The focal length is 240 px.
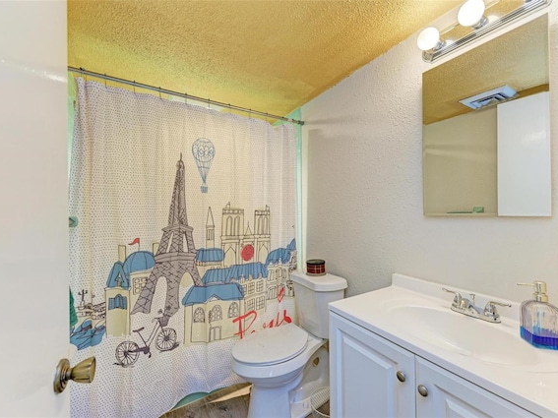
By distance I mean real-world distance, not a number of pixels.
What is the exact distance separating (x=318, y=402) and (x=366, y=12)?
2.16 m

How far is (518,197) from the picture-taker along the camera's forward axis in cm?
87

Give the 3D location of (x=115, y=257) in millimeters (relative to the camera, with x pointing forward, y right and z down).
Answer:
(1374, -900, 268)

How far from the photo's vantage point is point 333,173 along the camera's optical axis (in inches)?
68.5

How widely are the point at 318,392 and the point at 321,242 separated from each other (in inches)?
38.4

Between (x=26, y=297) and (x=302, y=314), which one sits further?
(x=302, y=314)

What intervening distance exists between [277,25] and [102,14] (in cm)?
82

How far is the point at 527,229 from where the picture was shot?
86 cm

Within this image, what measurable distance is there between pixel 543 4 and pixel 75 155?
6.85 ft

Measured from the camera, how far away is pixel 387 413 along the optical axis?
83 centimetres

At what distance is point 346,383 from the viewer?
1.00 metres

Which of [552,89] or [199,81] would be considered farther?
[199,81]

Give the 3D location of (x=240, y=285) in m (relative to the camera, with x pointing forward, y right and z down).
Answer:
(1.76, -0.27, 0.55)

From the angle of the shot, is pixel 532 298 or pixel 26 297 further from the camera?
pixel 532 298

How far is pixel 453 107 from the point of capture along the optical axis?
1.07m

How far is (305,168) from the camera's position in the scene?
2038 mm

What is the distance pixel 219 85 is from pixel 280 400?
205cm

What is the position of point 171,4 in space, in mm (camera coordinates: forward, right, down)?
(1085, -469, -903)

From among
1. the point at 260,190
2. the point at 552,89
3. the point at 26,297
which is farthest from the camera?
the point at 260,190

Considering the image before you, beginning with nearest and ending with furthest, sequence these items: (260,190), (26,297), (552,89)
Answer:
1. (26,297)
2. (552,89)
3. (260,190)

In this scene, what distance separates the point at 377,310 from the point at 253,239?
3.41 feet

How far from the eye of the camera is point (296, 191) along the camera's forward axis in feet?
6.70

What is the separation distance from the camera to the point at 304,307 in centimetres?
167
